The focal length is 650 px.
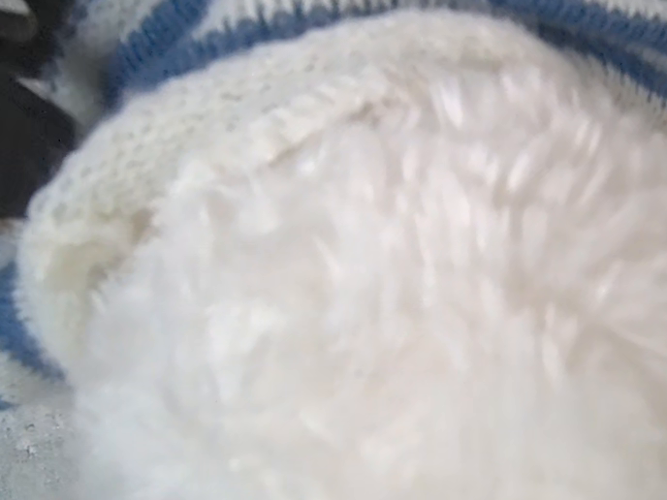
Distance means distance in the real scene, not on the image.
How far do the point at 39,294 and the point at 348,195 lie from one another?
49 millimetres

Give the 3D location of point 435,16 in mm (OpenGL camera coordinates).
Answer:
(13, 27, -82)

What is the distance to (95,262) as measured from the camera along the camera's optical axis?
0.311 ft

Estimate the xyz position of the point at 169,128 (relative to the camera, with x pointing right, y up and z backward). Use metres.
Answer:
(-0.019, 0.014, -0.088)

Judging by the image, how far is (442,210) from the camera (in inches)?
2.65

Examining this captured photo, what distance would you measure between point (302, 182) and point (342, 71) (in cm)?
1.4

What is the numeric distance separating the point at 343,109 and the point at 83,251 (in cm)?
4.0

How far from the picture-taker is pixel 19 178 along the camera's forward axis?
0.365ft

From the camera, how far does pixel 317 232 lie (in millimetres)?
72

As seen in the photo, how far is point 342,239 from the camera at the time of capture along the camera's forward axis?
7.1cm

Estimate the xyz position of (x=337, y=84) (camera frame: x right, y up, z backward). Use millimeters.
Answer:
(1, 18, -79)

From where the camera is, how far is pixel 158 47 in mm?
103

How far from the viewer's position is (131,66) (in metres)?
0.11

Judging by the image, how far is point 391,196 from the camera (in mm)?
70

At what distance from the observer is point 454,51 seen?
0.08m

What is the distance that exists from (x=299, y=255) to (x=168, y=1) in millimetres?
49

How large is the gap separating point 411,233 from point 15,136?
66mm
